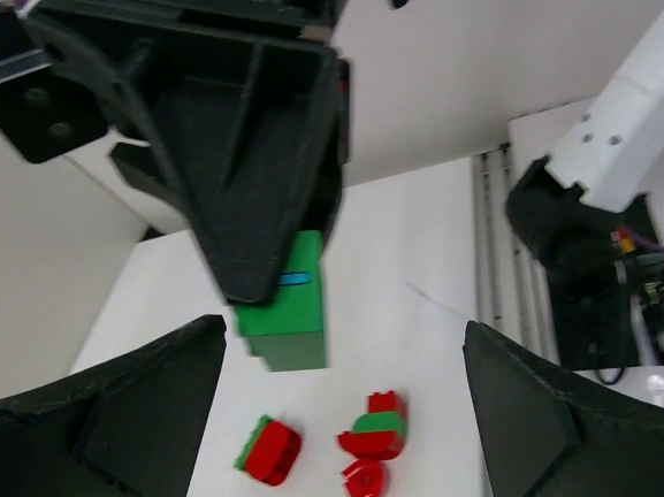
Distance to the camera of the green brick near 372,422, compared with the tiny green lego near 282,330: farther.
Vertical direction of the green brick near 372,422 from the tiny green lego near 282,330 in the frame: down
